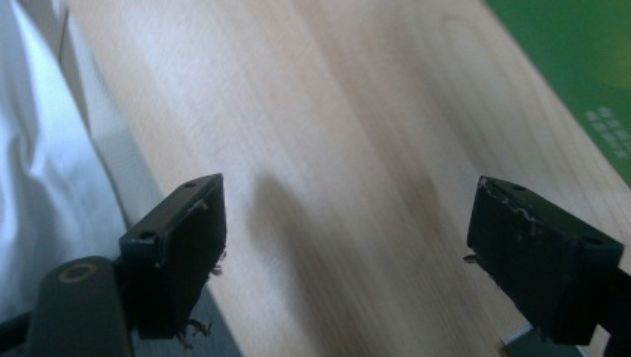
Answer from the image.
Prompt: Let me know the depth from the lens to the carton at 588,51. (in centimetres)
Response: 9.6 centimetres

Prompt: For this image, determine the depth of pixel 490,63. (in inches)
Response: 4.6 inches

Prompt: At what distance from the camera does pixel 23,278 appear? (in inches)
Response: 8.0 inches

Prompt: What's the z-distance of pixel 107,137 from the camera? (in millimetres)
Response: 186 millimetres

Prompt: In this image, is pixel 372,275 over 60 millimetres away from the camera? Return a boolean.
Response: True

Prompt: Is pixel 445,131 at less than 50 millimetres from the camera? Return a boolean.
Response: False

